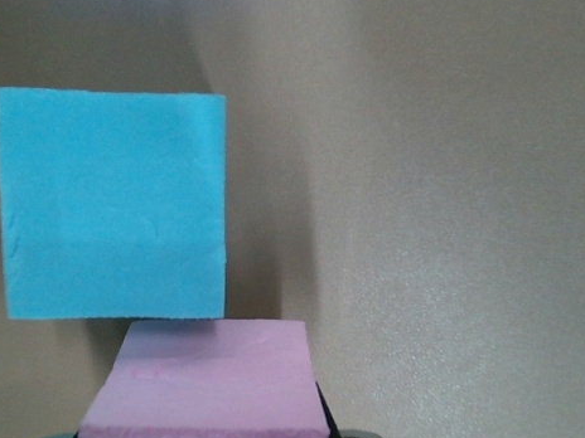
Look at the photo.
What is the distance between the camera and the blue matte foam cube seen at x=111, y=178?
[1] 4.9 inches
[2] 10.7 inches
[1]
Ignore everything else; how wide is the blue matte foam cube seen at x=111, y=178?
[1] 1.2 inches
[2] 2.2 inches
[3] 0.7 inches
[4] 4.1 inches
[2]
